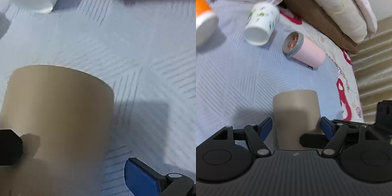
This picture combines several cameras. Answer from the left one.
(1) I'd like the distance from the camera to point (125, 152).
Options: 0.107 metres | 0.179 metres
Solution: 0.179 metres
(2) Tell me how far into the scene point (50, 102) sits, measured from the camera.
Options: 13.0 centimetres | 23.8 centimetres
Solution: 13.0 centimetres
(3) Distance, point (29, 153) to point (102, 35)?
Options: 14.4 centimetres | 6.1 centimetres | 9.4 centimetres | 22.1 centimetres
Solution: 14.4 centimetres
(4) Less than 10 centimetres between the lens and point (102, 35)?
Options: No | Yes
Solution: No
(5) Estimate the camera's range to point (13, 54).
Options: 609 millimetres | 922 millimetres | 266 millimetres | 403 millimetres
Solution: 266 millimetres
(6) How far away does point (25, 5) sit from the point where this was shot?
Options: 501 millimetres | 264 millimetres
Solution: 264 millimetres
